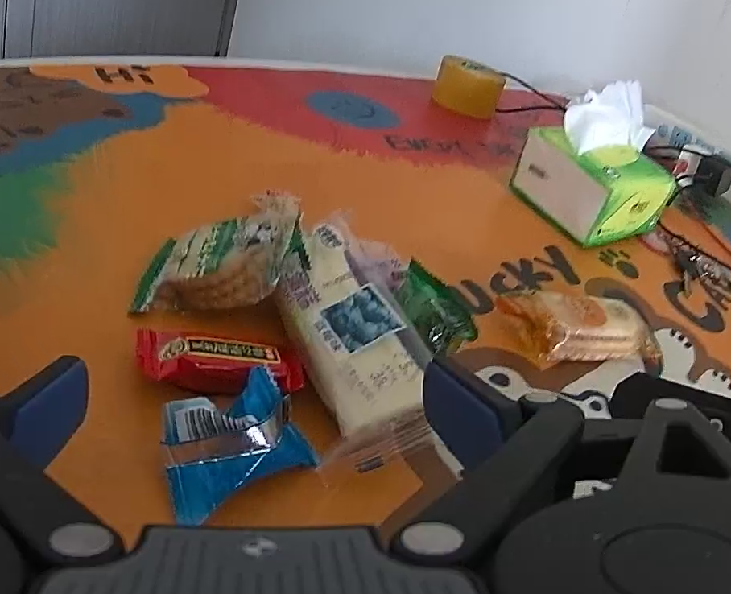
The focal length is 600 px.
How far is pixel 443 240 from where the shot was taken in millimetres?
403

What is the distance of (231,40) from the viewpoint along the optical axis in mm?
1938

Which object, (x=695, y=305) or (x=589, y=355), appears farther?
(x=695, y=305)

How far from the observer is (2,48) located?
4.961 ft

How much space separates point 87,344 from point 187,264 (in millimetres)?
60

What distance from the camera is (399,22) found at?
1.272 meters

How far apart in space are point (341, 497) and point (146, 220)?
0.639 ft

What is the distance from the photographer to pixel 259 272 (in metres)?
0.262

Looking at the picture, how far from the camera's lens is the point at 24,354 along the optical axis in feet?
0.727

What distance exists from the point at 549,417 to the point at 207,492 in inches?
5.28

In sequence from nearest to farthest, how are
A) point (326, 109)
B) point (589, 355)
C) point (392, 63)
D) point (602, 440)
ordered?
point (602, 440) < point (589, 355) < point (326, 109) < point (392, 63)

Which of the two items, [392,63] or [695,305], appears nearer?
[695,305]

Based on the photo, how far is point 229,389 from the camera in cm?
23.0

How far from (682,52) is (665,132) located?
14.5 centimetres

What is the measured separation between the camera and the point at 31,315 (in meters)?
0.238

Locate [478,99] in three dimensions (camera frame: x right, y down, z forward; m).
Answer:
(0.132, -0.216, 0.640)

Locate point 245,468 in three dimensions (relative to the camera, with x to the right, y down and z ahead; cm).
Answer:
(-3.9, 5.9, 19.5)

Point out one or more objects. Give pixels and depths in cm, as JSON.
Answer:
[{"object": "blue packet", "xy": [232, 446], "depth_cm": 19.5}, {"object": "green-white cracker pack", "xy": [220, 265], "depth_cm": 26.1}, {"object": "red bar", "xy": [220, 359], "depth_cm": 22.9}, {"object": "orange cracker pack", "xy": [578, 321], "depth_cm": 32.5}, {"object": "long white pack", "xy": [348, 329], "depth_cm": 24.5}, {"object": "green tissue box", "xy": [598, 184], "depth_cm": 43.2}]
